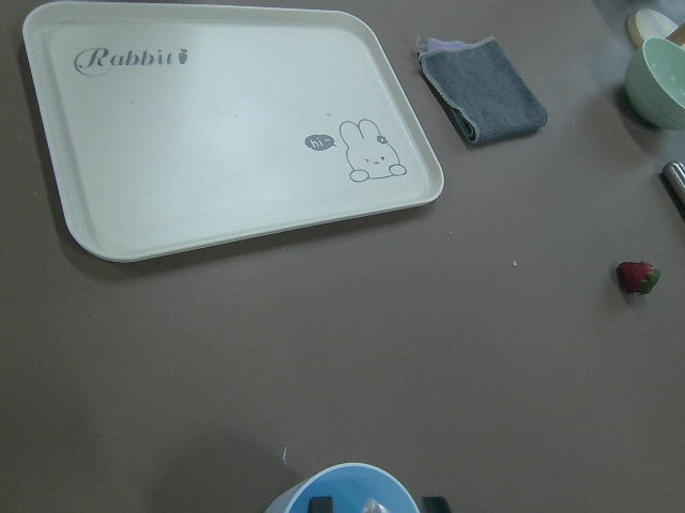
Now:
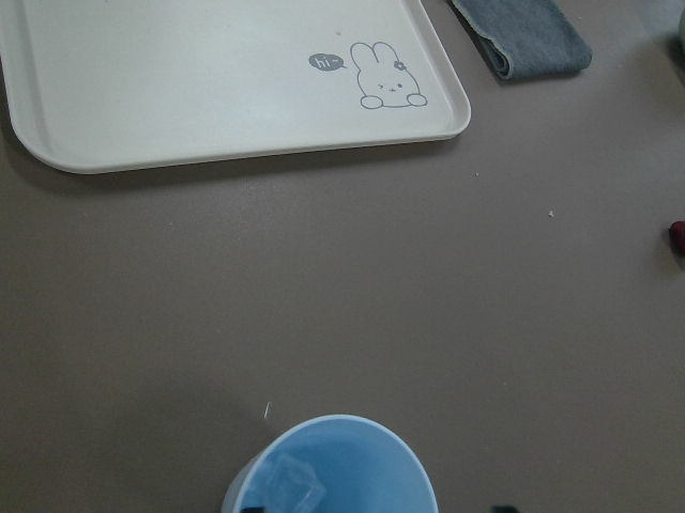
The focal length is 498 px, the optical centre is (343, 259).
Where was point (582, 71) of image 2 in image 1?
[539, 129]
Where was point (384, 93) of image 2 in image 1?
[370, 166]
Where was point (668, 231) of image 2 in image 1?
[616, 271]
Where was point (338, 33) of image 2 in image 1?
[328, 114]
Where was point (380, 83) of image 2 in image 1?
[366, 158]
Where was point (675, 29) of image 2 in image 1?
[622, 80]
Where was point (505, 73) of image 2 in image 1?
[472, 138]
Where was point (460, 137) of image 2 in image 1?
[435, 201]
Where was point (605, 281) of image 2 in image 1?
[562, 321]
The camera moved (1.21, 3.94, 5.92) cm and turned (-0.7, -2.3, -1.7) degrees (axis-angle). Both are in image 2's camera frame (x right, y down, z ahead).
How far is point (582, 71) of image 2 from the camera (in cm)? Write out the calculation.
Same point in image 1: (539, 129)
Lens distortion: small
Without the rotation = (539, 129) rotated by (0.7, 2.3, 1.7) degrees = (567, 127)
Disparity in y = 127 − 71 = 56 px
Pixels from centre = 127 − 259 = -132 px
Depth = (focal length × move down − pixels from centre × move ahead) ÷ disparity = (498 × 3.94 − (-132) × 5.92) ÷ 56 = (1962.12 − (-781.44)) ÷ 56 = 2743.56 ÷ 56 = 49.0 cm
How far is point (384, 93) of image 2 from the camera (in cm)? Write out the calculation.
Same point in image 1: (370, 166)
Lens distortion: small
Without the rotation = (370, 166) rotated by (0.7, 2.3, 1.7) degrees = (393, 161)
Disparity in y = 161 − 93 = 68 px
Pixels from centre = 161 − 259 = -98 px
Depth = (focal length × move down − pixels from centre × move ahead) ÷ disparity = (498 × 3.94 − (-98) × 5.92) ÷ 68 = (1962.12 − (-580.16)) ÷ 68 = 2542.28 ÷ 68 = 37.4 cm
